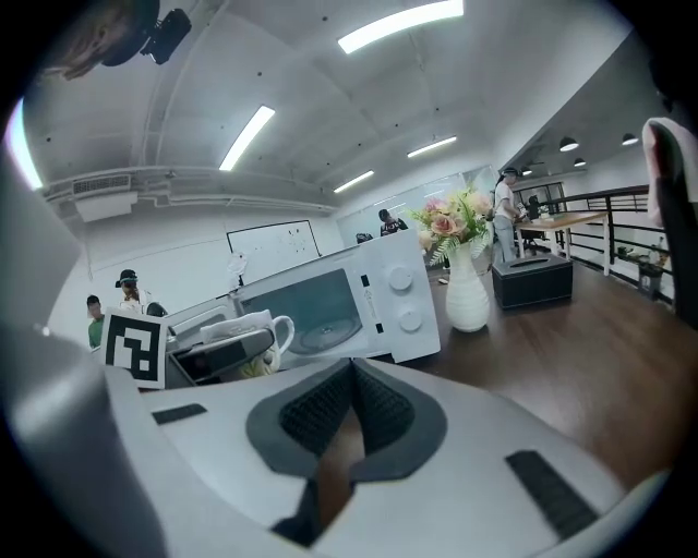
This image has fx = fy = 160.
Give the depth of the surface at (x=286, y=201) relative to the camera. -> around 358cm
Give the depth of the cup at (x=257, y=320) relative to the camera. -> around 19cm
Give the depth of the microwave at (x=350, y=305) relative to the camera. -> around 38cm
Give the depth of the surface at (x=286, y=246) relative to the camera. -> around 214cm
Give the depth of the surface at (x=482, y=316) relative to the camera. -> around 31cm
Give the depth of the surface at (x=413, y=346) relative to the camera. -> around 29cm
